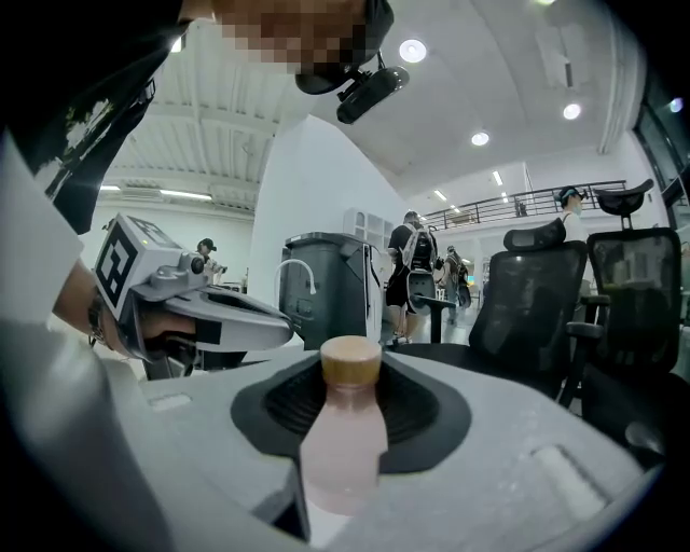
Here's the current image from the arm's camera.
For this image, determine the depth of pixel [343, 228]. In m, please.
2.5 m

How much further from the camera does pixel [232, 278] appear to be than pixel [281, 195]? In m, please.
2.5 m

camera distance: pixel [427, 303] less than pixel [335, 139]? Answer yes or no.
yes

